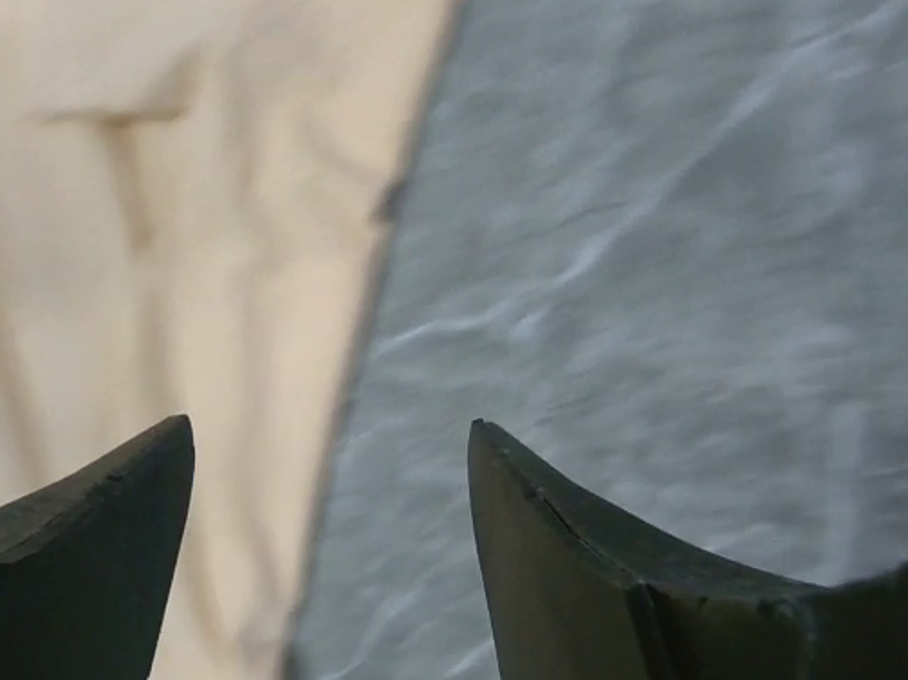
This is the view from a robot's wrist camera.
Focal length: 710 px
Question: How much do the fingers need to go left or right to get in line with the cloth @ (x=188, y=94) in centimeters?
Answer: 7.8 centimeters to the left, approximately.

Question: In the direction the fingers point, how far is the cloth @ (x=188, y=94) ahead of the jaws in centimeters?
Answer: 23.5 centimeters along the approach axis.

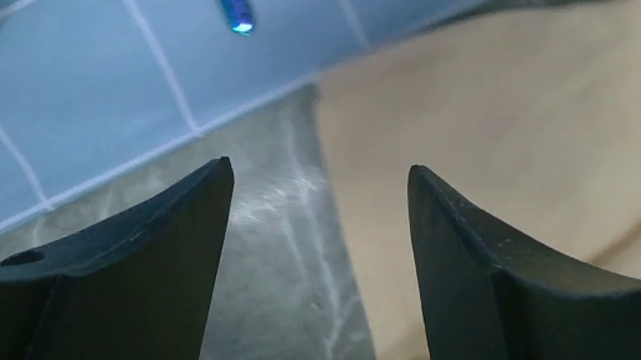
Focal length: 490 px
Question: How much do the fingers need to go left or right to get in line with the cloth @ (x=582, y=119) in centimeters?
Answer: 11.6 centimeters to the right, approximately.

Question: In the direction the fingers point, how far is the cloth @ (x=582, y=119) ahead of the jaws in centimeters?
Answer: 5.9 centimeters along the approach axis.

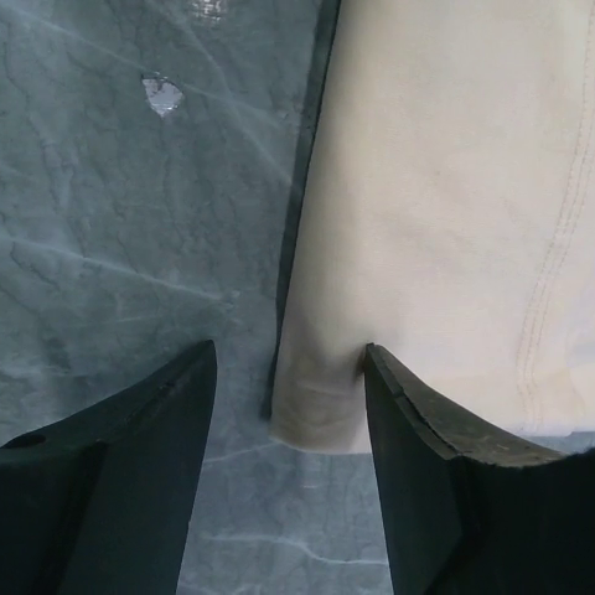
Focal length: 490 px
Question: How much do the fingers need to go left or right to get in line with the cream cloth @ (x=496, y=229) in centimeters?
Answer: 6.3 centimeters to the right, approximately.

Question: In the direction the fingers point, how far is the cream cloth @ (x=496, y=229) ahead of the jaws in centimeters?
Answer: 2.9 centimeters along the approach axis.

